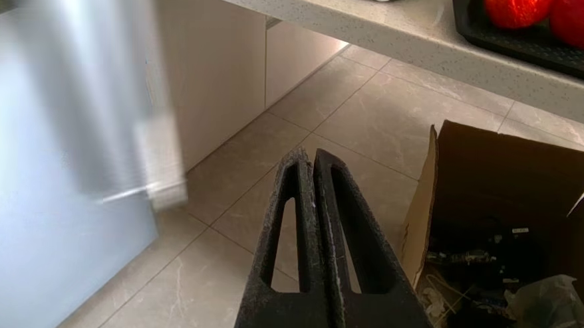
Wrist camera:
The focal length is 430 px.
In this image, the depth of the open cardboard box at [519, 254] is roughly 1243 millimetres.
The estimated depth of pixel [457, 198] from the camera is 1305 millimetres.
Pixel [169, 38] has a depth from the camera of 1112 millimetres.
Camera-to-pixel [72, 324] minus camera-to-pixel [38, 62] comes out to 355 millimetres.
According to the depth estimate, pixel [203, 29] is 1211 millimetres from the camera.
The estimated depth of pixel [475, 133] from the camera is 1156 millimetres.
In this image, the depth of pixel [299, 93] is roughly 1941 millimetres.
